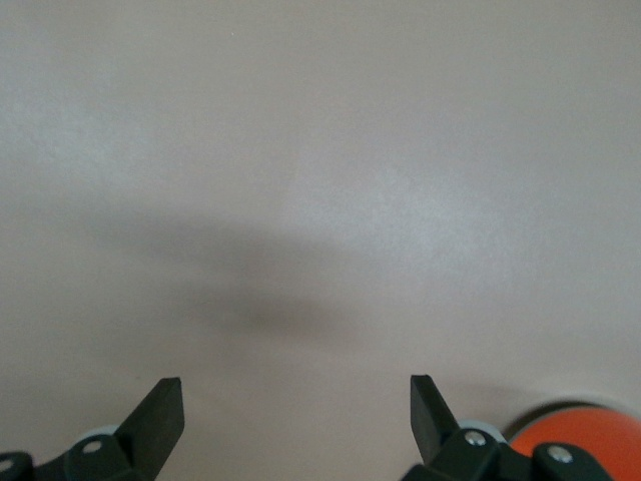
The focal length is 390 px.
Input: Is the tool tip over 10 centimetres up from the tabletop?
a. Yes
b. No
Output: a.
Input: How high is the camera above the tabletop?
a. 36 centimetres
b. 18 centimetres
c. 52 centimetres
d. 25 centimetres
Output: a.
